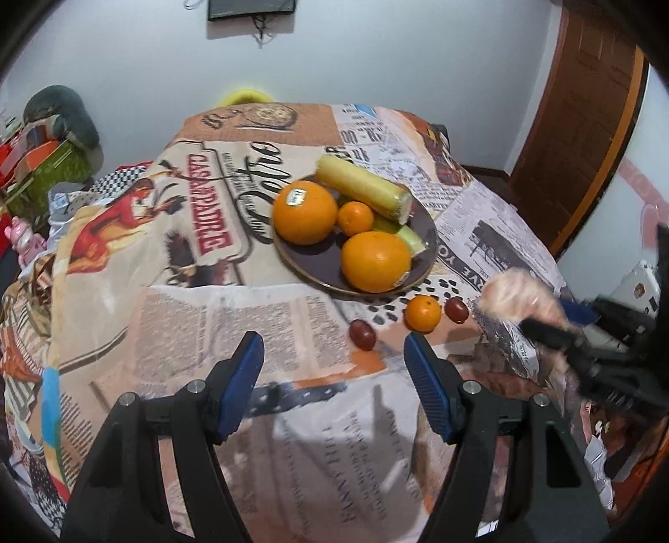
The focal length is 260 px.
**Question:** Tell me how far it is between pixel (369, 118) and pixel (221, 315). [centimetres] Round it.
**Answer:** 54 cm

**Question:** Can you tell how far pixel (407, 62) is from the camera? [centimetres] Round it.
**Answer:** 102 cm

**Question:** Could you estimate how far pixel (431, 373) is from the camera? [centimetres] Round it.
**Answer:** 8 cm

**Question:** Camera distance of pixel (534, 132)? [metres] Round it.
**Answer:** 1.35 m

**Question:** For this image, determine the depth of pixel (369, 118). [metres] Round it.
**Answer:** 0.53 m

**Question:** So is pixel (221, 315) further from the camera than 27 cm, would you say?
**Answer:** no

